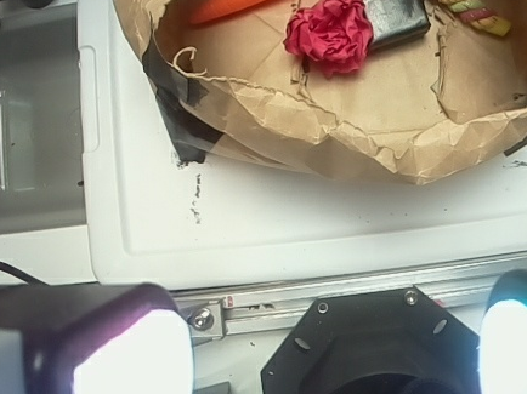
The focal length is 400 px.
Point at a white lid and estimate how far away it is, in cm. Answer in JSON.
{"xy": [356, 216], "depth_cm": 28.2}
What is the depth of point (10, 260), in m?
0.294
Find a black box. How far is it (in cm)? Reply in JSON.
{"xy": [395, 12], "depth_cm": 27.9}
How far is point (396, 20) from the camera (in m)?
0.279
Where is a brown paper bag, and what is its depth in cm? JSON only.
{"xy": [356, 143], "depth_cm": 18.2}
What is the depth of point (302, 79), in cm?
29.3
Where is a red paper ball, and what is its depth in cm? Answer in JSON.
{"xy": [329, 32], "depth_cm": 26.4}
